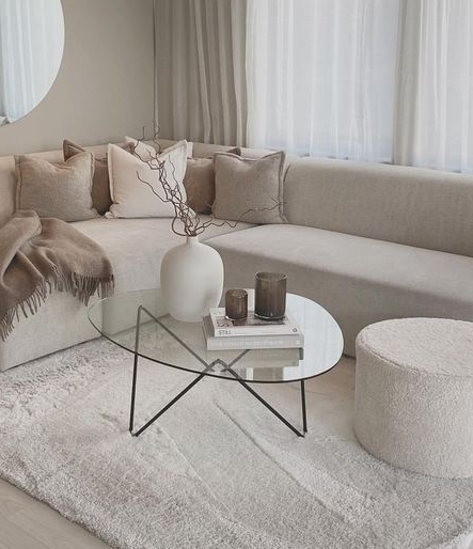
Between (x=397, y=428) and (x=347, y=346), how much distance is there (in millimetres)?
982

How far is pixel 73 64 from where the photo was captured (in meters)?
4.72

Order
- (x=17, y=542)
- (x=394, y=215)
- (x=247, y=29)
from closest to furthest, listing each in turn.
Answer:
(x=17, y=542)
(x=394, y=215)
(x=247, y=29)

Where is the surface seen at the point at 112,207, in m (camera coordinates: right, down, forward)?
(-0.64, -0.35, 4.31)

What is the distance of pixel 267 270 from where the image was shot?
3.77m

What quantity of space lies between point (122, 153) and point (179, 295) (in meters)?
1.75

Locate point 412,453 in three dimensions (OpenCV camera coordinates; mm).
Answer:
(532, 539, 2556)

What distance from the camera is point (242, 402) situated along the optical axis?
10.0ft

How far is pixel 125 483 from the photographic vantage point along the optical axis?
2.52 metres

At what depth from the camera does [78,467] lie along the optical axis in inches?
103

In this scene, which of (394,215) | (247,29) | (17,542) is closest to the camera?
(17,542)

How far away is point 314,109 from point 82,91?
1355 millimetres

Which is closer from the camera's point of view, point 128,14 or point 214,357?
point 214,357

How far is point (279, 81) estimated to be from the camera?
4.74m

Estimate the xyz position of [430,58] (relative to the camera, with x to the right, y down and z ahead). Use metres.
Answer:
(0.96, -1.07, 4.09)

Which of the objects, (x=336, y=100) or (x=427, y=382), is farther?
(x=336, y=100)

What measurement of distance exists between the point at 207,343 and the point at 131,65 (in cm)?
300

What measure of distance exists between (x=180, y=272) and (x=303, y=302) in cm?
50

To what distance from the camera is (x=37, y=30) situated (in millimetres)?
4466

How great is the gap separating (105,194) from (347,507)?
8.10 feet

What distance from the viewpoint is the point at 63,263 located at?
3430 mm

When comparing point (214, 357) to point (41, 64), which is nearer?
point (214, 357)

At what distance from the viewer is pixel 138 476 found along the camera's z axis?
2.55 m
